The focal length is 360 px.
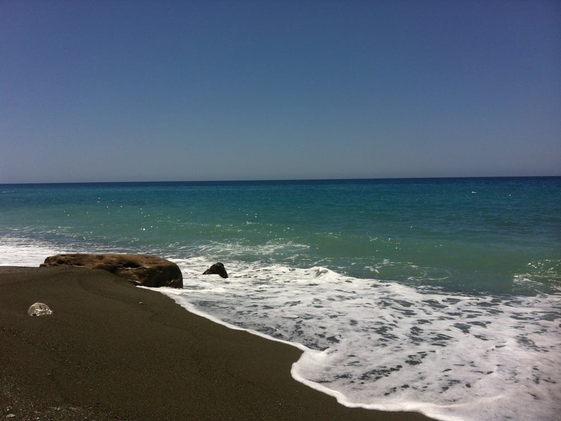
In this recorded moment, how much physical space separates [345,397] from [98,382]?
2.11 meters

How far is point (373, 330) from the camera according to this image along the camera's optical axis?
5105mm

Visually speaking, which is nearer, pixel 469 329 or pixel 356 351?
pixel 356 351

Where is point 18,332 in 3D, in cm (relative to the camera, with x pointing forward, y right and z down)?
(355, -257, 119)

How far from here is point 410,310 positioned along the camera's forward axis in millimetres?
6171

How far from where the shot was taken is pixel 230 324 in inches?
195

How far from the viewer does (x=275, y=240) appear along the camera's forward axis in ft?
46.0

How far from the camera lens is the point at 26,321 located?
12.5ft

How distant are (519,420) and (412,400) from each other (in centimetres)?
86

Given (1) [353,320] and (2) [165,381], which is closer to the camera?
(2) [165,381]

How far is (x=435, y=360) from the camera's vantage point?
4.19 metres

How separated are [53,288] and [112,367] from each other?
2.69 meters

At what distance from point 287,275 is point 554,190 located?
57817 millimetres

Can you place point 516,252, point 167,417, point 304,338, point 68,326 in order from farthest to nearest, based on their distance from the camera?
point 516,252, point 304,338, point 68,326, point 167,417

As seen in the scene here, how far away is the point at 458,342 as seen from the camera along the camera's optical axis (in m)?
4.77

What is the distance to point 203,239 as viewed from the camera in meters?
14.3

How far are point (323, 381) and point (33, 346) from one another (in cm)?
273

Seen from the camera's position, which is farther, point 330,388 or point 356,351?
point 356,351

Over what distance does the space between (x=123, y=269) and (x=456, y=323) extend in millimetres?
5924

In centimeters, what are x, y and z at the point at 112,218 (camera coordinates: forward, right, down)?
(2253, -1045, 48)

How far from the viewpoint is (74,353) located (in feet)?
10.8

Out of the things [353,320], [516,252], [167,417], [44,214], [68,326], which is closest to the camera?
[167,417]

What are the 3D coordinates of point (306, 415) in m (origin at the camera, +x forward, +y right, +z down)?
(2.90, 0.20, 1.64)
